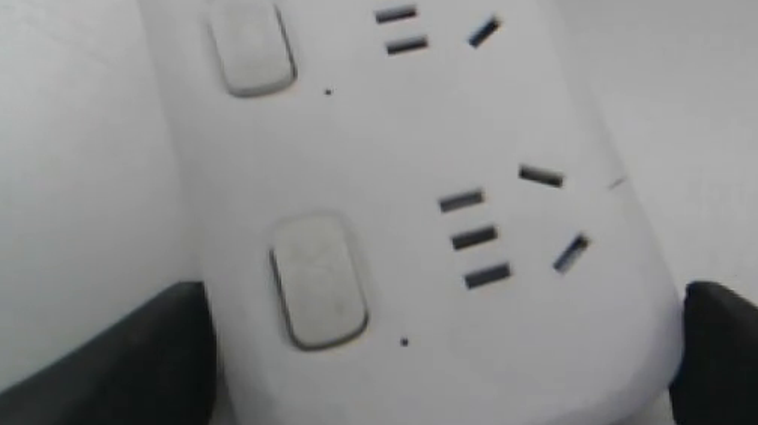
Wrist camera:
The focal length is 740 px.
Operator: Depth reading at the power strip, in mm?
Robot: approx. 102 mm
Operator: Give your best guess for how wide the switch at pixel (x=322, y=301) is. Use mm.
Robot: approx. 11 mm
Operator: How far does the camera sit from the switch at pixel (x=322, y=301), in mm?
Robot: approx. 100 mm
